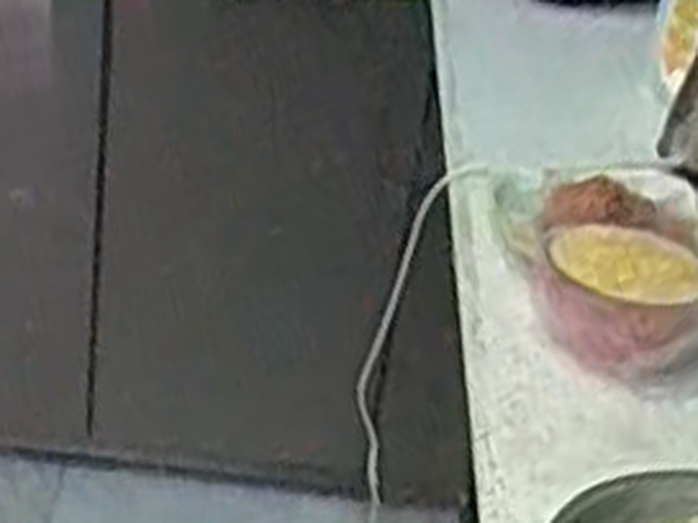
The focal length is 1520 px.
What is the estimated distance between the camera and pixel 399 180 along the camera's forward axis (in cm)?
225.1

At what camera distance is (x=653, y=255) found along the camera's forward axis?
1161 millimetres

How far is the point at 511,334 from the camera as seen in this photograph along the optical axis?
1190 mm

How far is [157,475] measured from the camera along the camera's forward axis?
2.267 meters

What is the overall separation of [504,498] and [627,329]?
198mm

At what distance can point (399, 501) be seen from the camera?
199.1 centimetres

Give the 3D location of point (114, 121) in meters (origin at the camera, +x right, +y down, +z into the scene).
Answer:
(-0.342, -0.205, 2.212)

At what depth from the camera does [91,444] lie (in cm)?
228.4

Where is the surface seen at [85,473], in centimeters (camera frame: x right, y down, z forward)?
(-38.6, 31.3, 221.1)

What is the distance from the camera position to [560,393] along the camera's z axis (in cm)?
110.9

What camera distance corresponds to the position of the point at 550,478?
3.307 feet

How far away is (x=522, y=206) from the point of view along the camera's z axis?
133.2 centimetres

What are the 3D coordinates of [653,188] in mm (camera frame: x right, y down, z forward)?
(248, -60, 1325)
